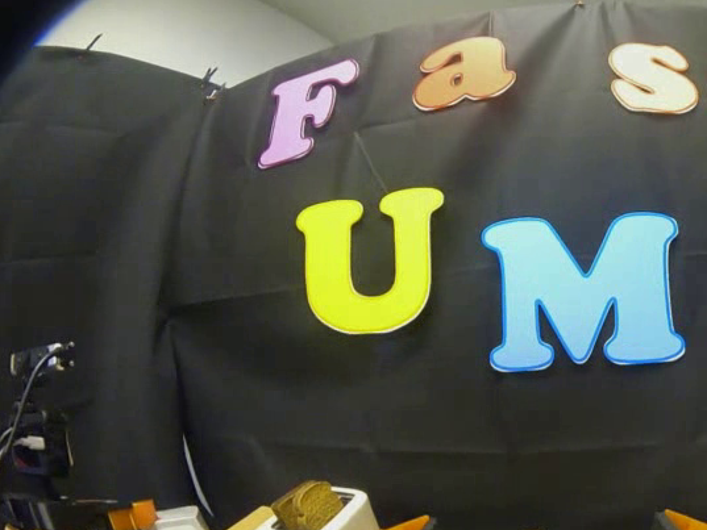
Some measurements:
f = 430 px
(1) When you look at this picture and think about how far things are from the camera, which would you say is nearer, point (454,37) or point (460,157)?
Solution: Should be point (460,157).
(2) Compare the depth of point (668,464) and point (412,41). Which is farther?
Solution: Point (412,41) is deeper.
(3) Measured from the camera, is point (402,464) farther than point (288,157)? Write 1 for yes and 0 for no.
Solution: 0
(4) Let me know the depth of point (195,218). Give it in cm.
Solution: 101 cm from the camera.
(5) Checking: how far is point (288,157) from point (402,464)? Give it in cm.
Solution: It's about 81 cm.
